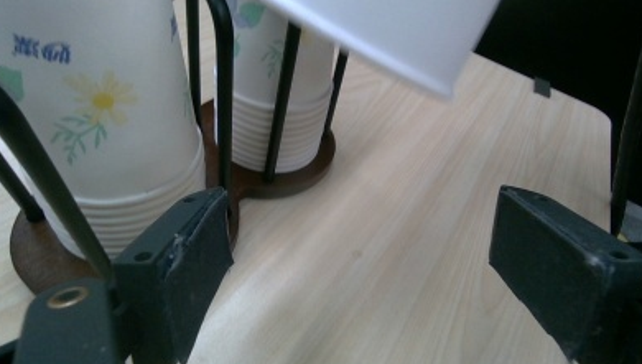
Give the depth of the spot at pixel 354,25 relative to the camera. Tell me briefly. 0.090 meters from the camera.
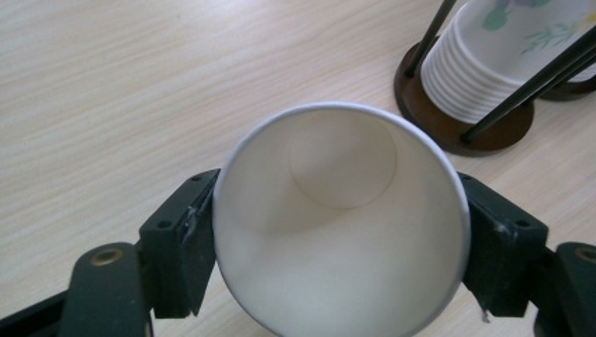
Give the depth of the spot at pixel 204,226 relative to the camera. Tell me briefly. 0.080 meters from the camera.
